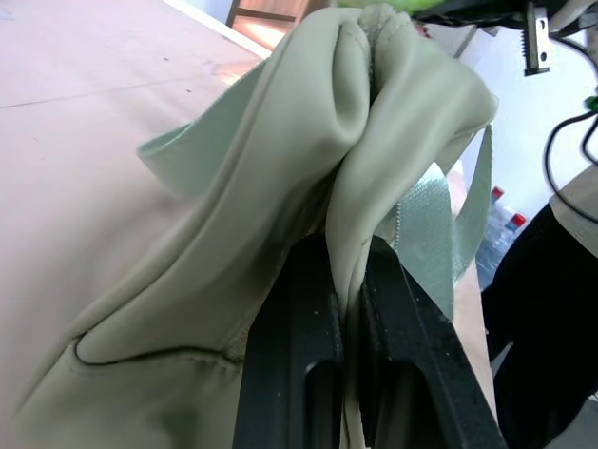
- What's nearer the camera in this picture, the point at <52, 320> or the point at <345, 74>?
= point at <345, 74>
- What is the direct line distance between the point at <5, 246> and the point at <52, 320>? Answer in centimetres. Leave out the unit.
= 4.9
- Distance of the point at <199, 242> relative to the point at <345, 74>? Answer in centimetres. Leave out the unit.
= 4.2
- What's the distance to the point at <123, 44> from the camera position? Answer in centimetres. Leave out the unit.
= 41.1
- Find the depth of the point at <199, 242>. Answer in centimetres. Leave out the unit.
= 6.9
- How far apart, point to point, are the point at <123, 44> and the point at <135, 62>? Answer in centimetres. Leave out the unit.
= 4.7
